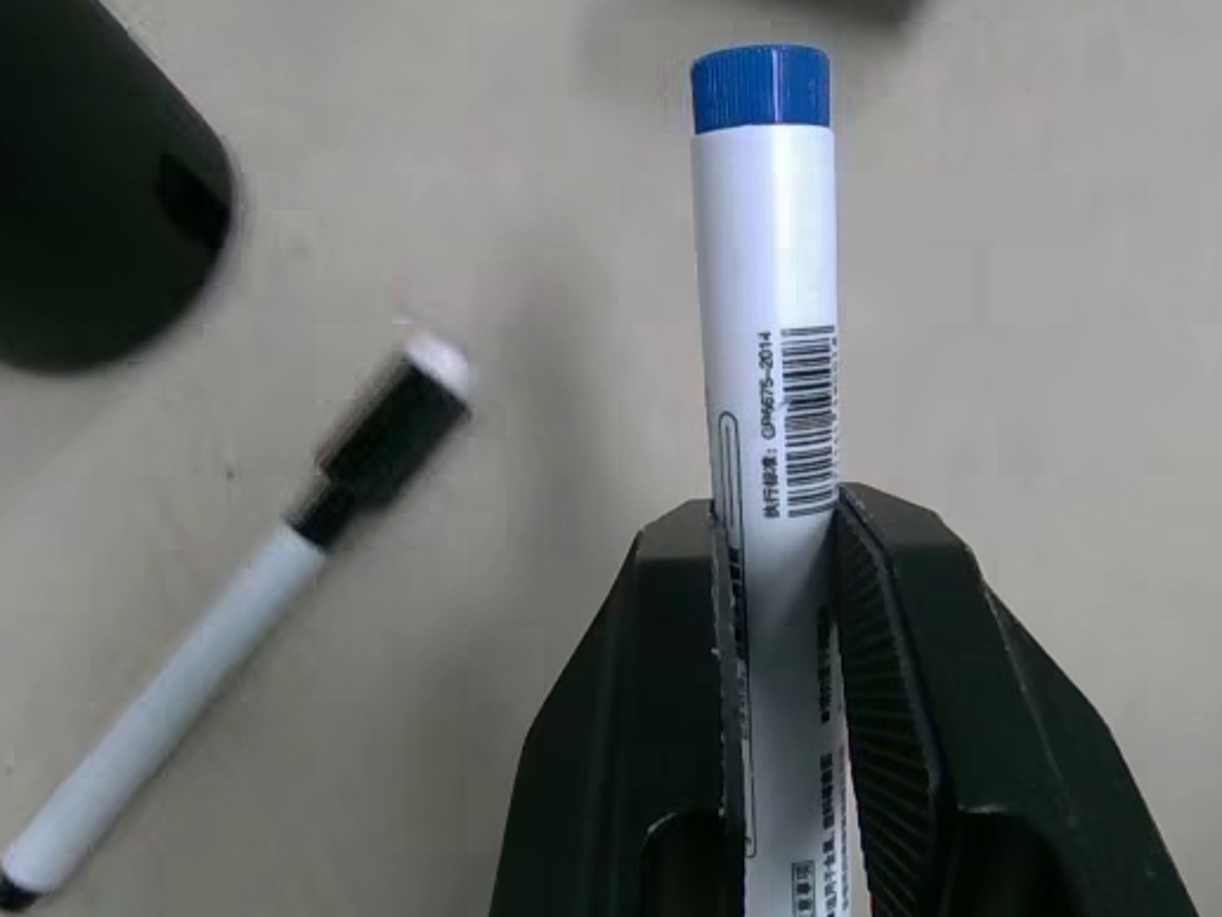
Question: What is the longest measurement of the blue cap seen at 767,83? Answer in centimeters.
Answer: 1.3 cm

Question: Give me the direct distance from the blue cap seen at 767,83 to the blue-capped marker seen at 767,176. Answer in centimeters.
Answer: 0.8 cm

